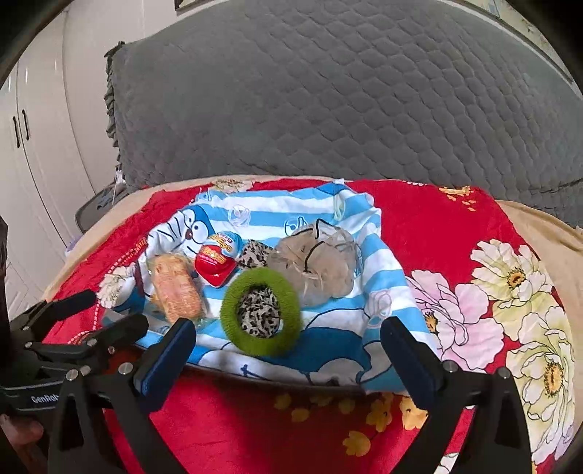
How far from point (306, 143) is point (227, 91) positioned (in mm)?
243

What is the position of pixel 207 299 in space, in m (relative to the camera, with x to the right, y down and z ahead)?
(-0.097, 0.053, 0.246)

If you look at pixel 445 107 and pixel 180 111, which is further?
pixel 180 111

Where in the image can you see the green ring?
[233,317]

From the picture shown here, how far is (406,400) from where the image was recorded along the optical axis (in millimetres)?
130

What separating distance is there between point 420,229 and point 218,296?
287 millimetres

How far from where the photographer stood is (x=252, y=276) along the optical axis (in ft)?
0.67

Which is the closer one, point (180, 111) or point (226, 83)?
point (226, 83)

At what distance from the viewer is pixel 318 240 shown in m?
0.21

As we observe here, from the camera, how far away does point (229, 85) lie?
419 millimetres

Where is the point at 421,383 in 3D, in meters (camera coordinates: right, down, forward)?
(0.050, 0.049, 0.064)

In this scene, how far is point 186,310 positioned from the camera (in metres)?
0.21

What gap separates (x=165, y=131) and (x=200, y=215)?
1.351 feet

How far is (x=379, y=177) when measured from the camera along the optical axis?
1.564 feet

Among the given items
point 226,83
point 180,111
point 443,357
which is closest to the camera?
point 443,357

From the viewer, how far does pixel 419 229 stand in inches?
11.21

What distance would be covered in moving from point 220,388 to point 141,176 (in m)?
0.73

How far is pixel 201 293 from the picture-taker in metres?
0.25
